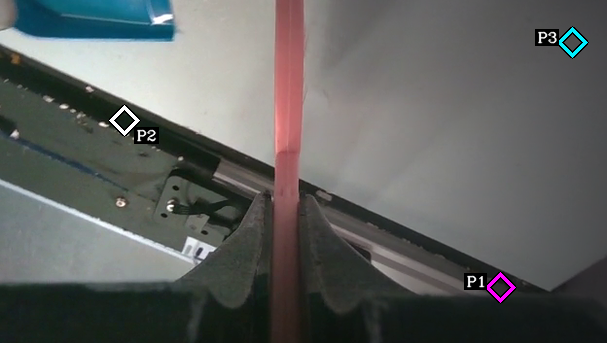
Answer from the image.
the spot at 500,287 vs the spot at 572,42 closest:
the spot at 572,42
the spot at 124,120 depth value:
13.3 inches
